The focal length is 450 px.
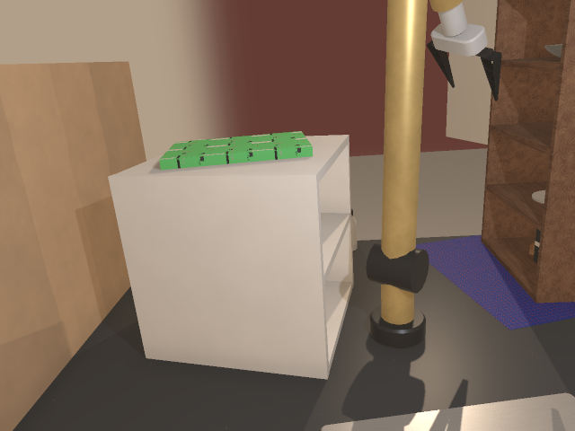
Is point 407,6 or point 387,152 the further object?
point 387,152

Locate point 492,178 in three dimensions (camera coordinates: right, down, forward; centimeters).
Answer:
(47.8, -8.7, 105.8)

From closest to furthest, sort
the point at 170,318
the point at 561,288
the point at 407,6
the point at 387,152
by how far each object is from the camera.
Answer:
the point at 407,6 < the point at 387,152 < the point at 170,318 < the point at 561,288

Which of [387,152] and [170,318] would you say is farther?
[170,318]

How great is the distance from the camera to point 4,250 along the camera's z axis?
2.093 feet

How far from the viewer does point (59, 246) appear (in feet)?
2.522

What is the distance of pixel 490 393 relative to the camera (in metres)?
0.633

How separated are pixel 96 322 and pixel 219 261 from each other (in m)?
0.369

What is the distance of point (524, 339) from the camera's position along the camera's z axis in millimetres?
741

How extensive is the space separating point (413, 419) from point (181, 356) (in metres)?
0.377

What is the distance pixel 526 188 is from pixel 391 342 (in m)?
0.529

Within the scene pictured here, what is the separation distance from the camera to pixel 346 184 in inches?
34.51

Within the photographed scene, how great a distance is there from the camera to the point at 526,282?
89.4 centimetres

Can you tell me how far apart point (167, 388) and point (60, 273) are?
27.0 cm

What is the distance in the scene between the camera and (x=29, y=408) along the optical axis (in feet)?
2.204

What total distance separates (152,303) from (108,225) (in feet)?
0.958

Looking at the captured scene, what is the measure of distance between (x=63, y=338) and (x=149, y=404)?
215 mm

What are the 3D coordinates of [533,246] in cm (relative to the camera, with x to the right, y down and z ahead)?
(54.1, 6.8, 100.0)

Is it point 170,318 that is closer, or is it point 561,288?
point 170,318

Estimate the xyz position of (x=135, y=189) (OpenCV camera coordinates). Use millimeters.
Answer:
(-222, -39, 663)

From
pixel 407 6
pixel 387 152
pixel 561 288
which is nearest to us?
pixel 407 6

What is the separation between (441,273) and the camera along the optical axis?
0.980 m

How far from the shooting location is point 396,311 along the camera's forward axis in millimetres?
741
